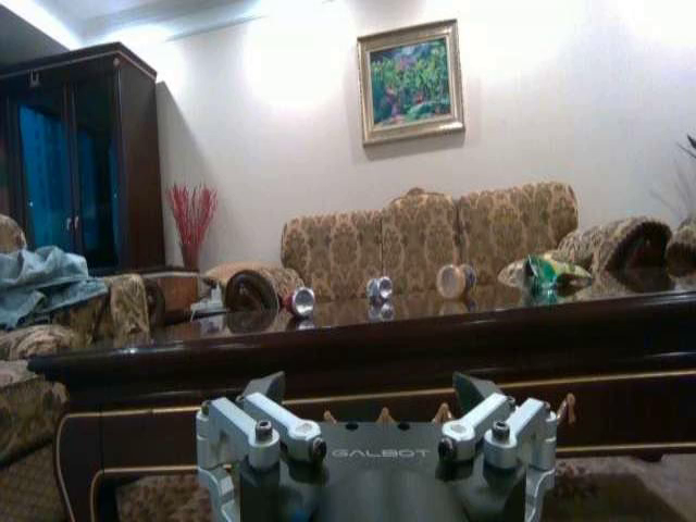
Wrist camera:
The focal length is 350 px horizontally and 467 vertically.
How far away does the spot at pixel (168, 308) sit from the point where this was shot?
(A) 7.1 ft (B) 4.8 ft
=> A
distance the spot at pixel (108, 483) and the spot at pixel (168, 308)
(A) 2.9 ft (B) 5.1 ft
=> B
Any idea how far the spot at pixel (39, 104) is from the spot at pixel (425, 57)?
(A) 5.5 ft (B) 2.9 ft (C) 19.0 ft (D) 10.2 ft
=> D
The spot at pixel (108, 483) and the spot at pixel (39, 104): which is further from the camera?
(A) the spot at pixel (108, 483) (B) the spot at pixel (39, 104)
=> B
Estimate how far from the lens the spot at pixel (506, 269) is.
(A) 6.9 ft (B) 3.8 ft
=> A
Which is the closer of the two, the spot at pixel (572, 240) or the spot at pixel (44, 451)?
(A) the spot at pixel (572, 240) (B) the spot at pixel (44, 451)
=> B
